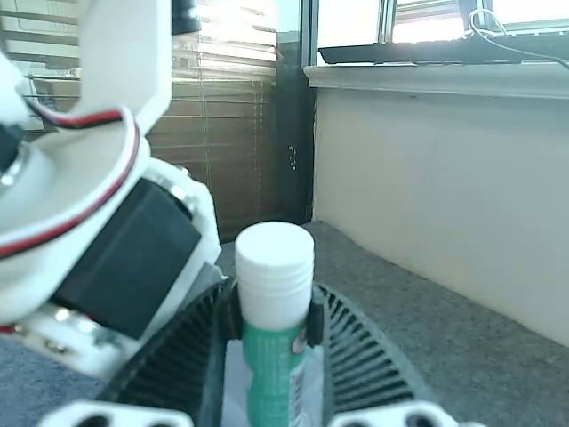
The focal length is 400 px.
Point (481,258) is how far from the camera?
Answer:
Roughly 48.7 cm.
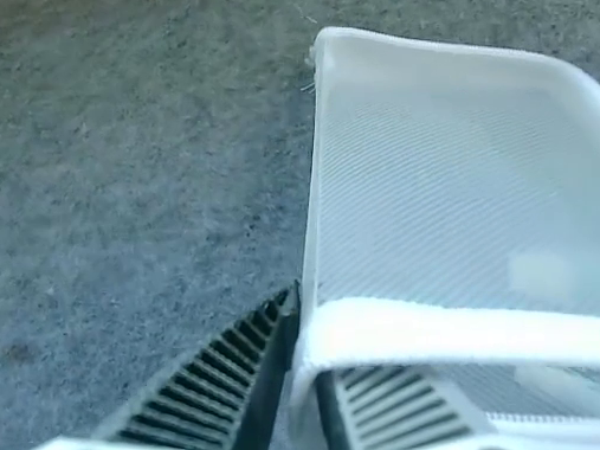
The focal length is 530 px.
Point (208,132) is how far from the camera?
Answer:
Roughly 31.0 cm.
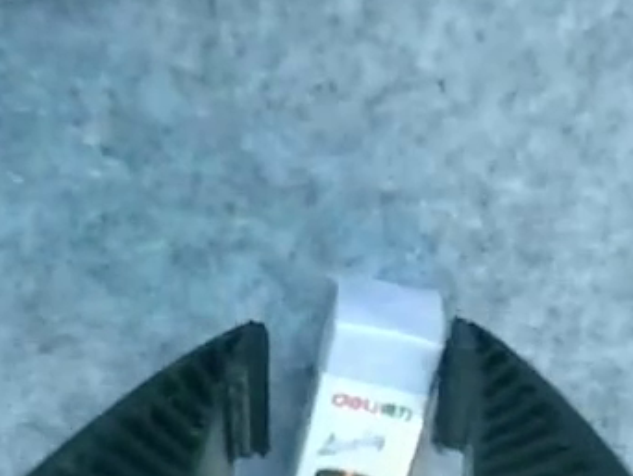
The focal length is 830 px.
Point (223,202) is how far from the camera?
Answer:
Roughly 12.3 cm.
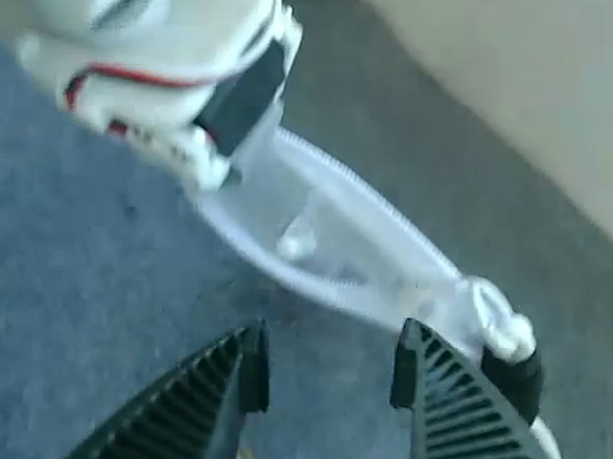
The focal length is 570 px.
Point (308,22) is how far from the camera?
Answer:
Roughly 63.6 cm.
